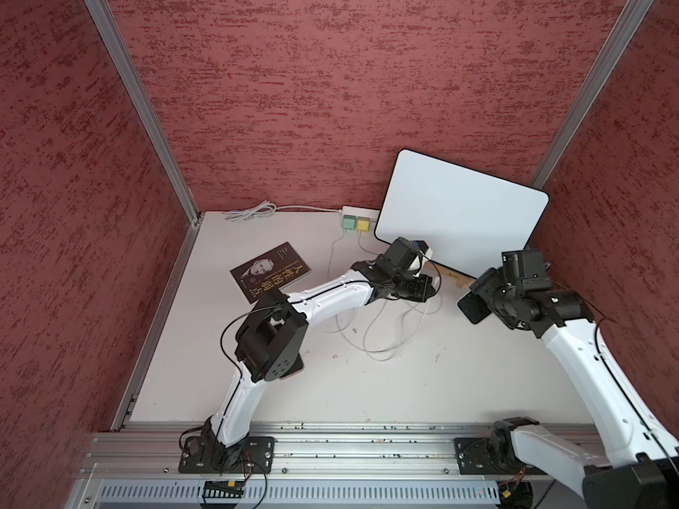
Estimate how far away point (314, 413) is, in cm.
81.2
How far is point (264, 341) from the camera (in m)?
0.536
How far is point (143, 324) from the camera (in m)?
0.972
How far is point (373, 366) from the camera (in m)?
0.894
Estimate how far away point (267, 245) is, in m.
1.134
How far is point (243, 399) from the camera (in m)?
0.577
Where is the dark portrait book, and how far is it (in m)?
(283, 259), 1.089 m
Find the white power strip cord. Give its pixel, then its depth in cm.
(263, 209), 121.7 cm
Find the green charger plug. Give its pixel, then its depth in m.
(348, 221), 1.182 m
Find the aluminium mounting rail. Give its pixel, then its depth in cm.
(178, 451), 74.1 cm
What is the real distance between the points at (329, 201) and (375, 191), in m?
0.169
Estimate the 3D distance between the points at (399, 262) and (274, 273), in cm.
47.9
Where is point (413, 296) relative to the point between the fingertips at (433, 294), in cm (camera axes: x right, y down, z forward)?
-6.7, -0.6, -8.0
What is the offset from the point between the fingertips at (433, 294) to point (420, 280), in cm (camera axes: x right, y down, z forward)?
-5.1, -4.2, -8.1
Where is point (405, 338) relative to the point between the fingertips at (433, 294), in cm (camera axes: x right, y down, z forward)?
-6.2, 12.9, 5.6
